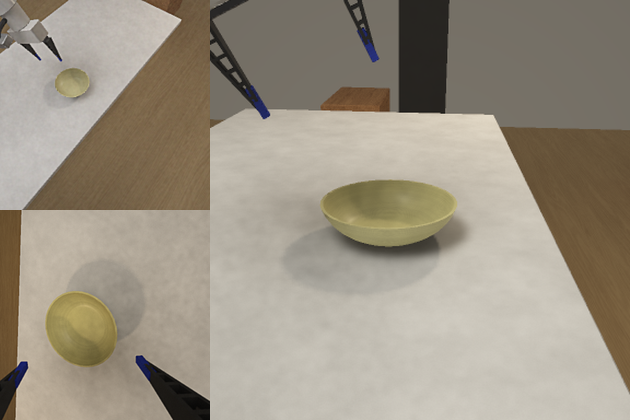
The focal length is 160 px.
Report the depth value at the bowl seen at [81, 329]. 0.329 meters from the camera.
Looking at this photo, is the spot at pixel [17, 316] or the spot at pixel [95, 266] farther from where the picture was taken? The spot at pixel [17, 316] lies farther out.
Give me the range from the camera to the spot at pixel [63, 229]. About 0.296 meters from the camera.
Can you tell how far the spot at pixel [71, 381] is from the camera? It's about 0.373 meters away.
